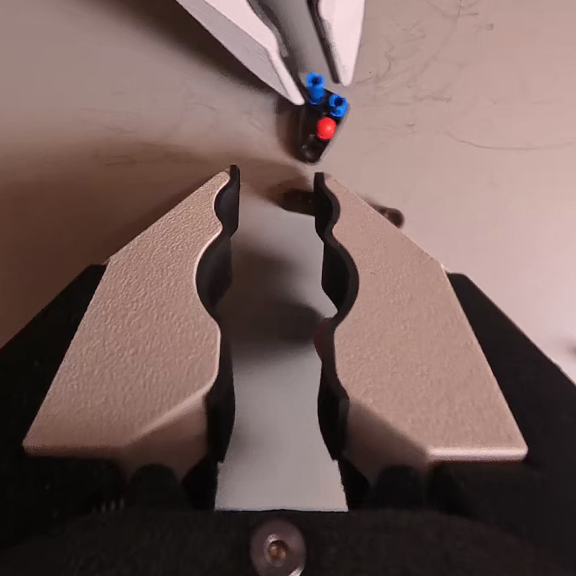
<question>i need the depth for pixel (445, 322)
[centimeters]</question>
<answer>~8.5 cm.</answer>
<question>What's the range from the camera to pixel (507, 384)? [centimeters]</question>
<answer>~7.5 cm.</answer>
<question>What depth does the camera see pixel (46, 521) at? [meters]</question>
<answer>~0.060 m.</answer>
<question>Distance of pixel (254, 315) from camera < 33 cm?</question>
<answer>Yes.</answer>
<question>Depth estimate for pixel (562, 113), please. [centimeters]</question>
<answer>~14.9 cm.</answer>
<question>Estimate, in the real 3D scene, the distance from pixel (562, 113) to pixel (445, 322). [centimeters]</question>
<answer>~11.0 cm.</answer>
